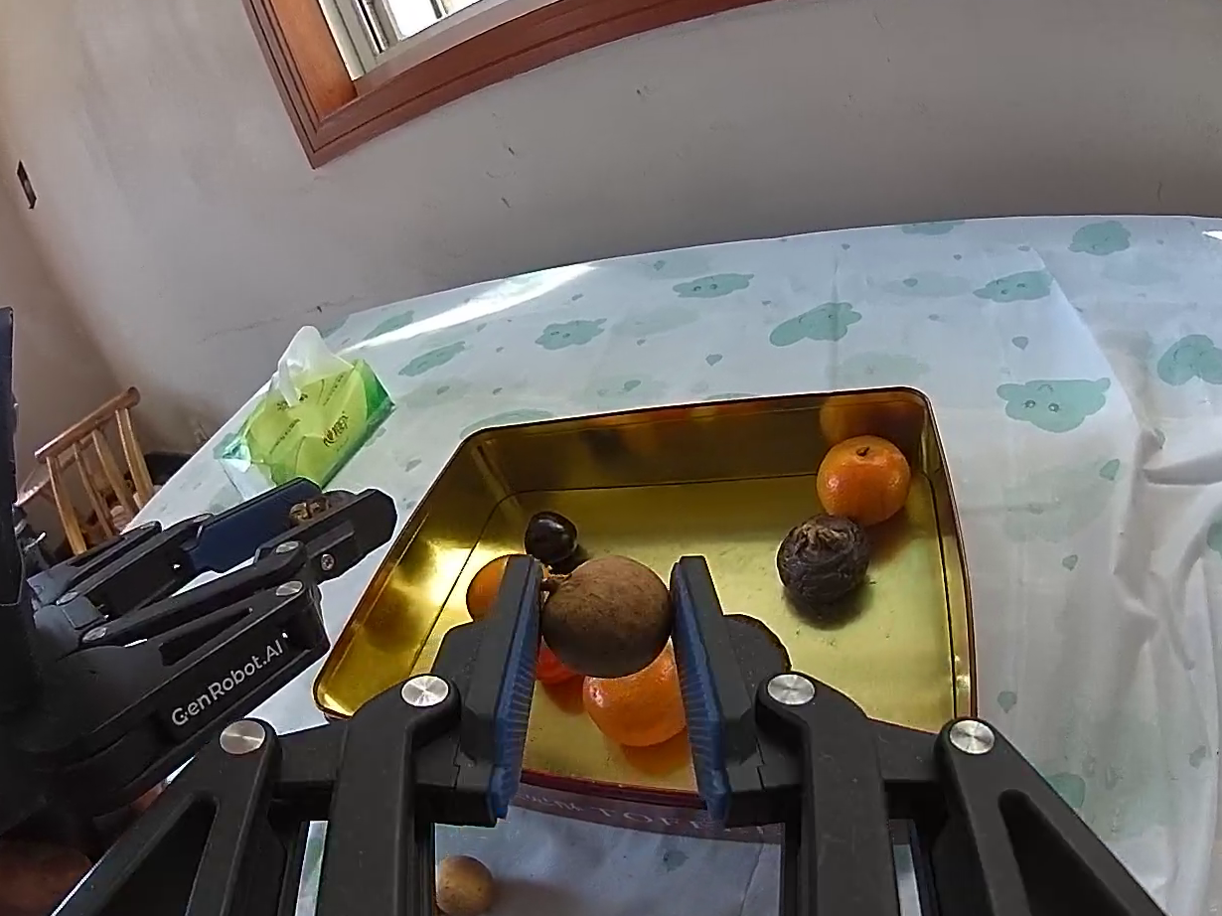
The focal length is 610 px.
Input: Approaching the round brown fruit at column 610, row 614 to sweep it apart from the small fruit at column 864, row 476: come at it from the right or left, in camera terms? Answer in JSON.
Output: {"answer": "right"}
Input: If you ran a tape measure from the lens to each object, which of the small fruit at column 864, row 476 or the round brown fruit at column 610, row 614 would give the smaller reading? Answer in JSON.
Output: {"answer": "the round brown fruit"}
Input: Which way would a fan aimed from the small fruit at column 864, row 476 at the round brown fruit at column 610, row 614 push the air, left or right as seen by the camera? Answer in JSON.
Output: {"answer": "left"}
